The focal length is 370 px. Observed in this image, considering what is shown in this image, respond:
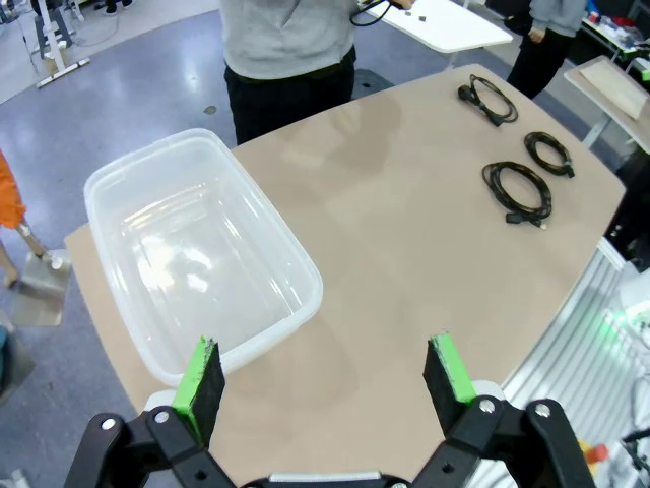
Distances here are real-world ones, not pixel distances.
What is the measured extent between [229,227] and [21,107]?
280.7 cm

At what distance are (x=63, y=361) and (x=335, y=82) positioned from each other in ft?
4.743

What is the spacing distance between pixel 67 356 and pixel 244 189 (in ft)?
4.296

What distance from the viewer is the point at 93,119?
193.6cm

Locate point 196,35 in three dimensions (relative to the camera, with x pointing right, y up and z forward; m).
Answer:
(-1.042, 1.783, 2.554)

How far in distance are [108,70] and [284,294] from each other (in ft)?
9.024

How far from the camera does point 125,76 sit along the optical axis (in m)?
2.194

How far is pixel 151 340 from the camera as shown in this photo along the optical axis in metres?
0.391

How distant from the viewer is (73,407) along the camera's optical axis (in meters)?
1.117

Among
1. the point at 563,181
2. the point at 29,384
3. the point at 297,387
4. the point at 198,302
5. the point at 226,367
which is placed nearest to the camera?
the point at 226,367

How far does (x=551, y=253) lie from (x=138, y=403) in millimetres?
726

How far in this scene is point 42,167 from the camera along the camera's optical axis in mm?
1702

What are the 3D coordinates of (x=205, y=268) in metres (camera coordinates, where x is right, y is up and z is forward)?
(-0.169, -0.024, 0.513)

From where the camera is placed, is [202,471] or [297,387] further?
[297,387]

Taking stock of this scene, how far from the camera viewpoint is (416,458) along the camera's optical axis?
0.408 metres

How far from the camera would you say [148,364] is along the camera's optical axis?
0.326 meters

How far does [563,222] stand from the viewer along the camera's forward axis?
0.661m

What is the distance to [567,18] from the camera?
3.914 feet

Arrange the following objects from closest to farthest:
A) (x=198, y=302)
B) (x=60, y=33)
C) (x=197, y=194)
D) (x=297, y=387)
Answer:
1. (x=297, y=387)
2. (x=198, y=302)
3. (x=197, y=194)
4. (x=60, y=33)

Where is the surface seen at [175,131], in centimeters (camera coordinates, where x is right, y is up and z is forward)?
(-84.5, 68.6, 192.0)

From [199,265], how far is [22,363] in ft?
4.465

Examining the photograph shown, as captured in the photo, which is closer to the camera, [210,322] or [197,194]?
[210,322]
